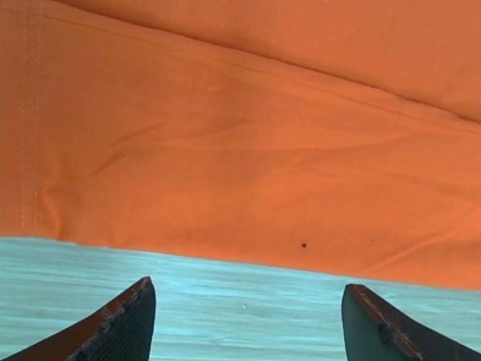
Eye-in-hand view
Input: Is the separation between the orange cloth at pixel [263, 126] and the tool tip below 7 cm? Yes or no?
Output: No.
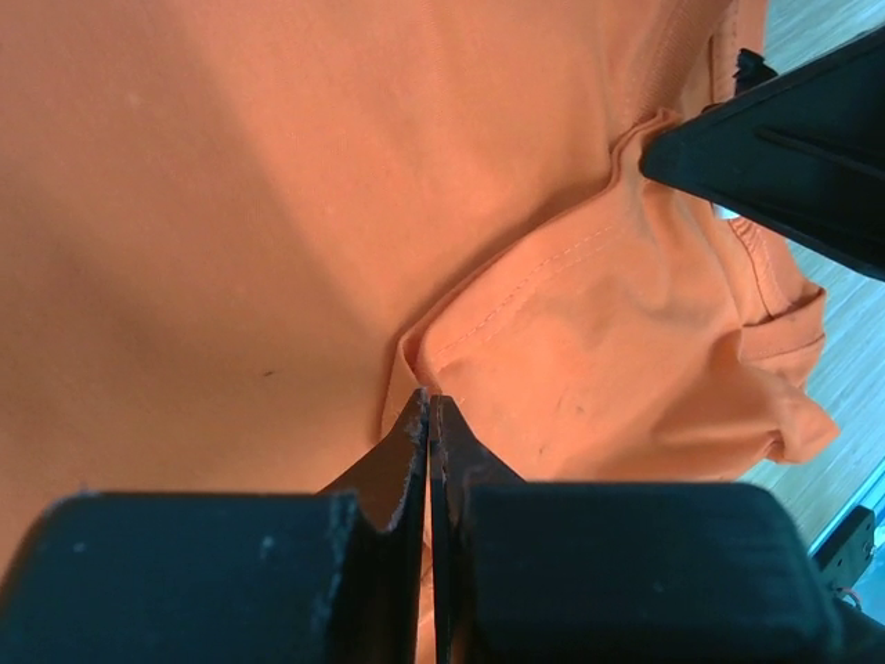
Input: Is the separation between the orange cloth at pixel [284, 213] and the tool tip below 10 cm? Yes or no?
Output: Yes.
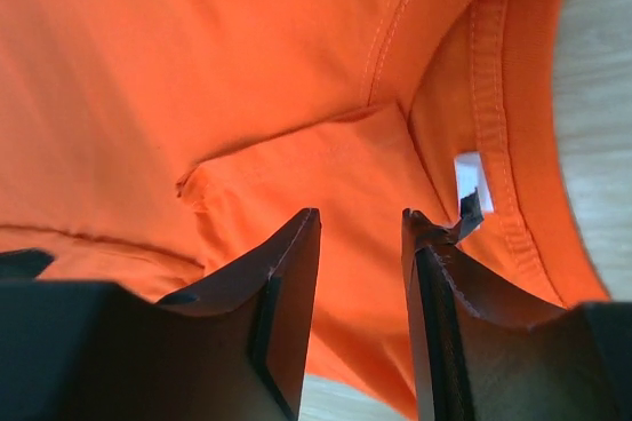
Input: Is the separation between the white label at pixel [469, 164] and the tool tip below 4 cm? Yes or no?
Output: No.
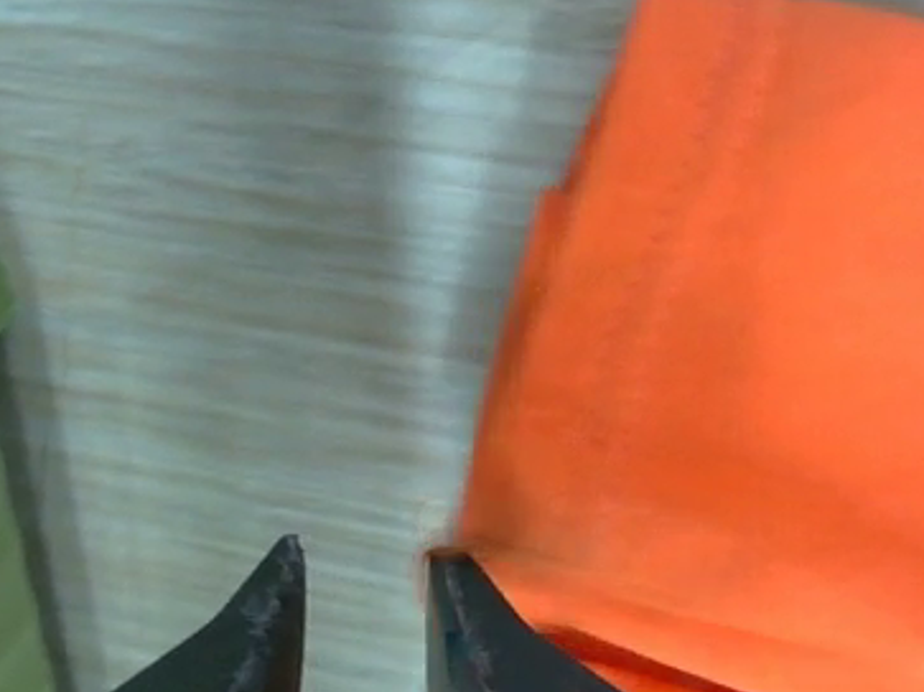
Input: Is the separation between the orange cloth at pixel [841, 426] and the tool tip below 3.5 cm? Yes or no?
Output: No.
